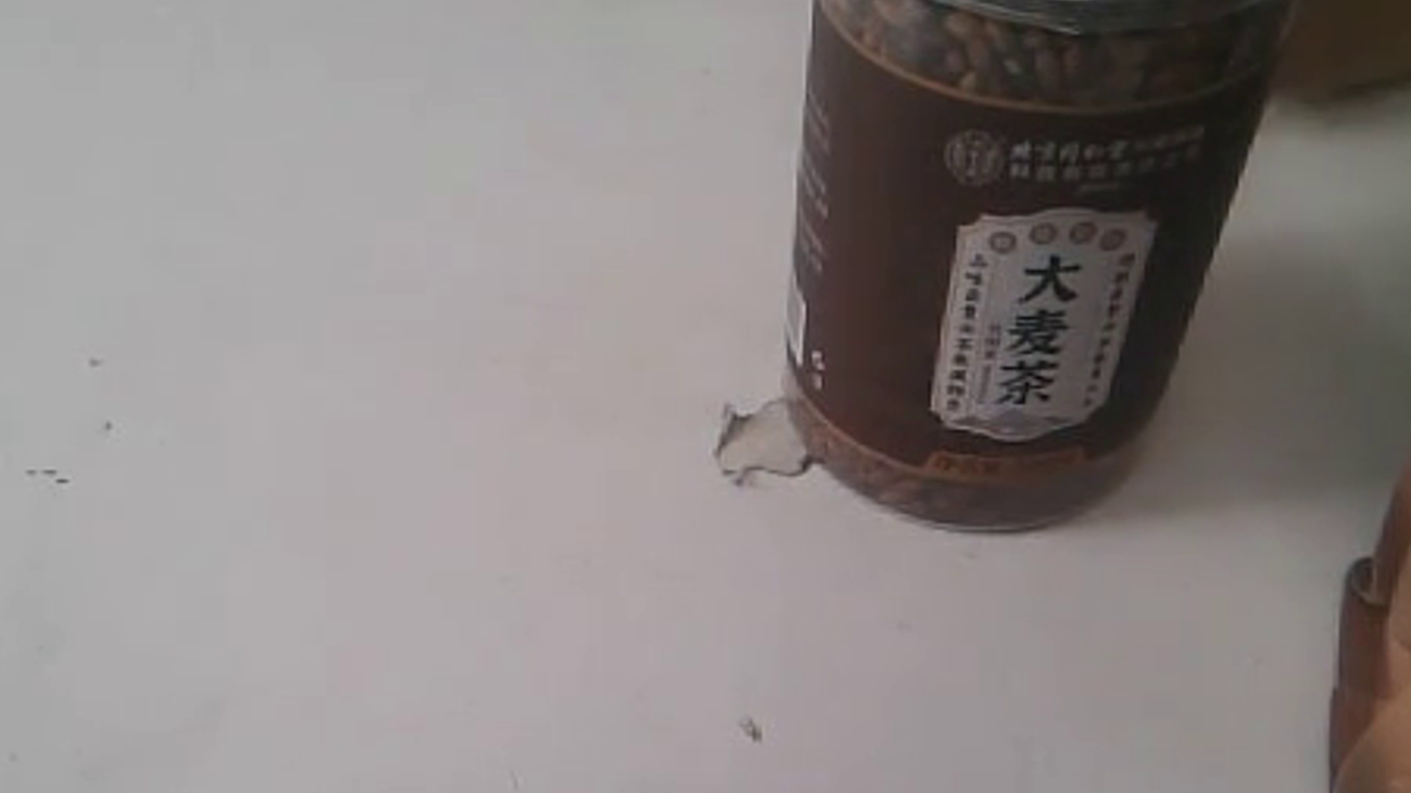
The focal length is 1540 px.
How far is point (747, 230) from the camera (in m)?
0.361
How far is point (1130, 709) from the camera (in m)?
0.268
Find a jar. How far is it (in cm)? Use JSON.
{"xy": [1048, 17], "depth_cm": 21.3}
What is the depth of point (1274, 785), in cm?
25.7
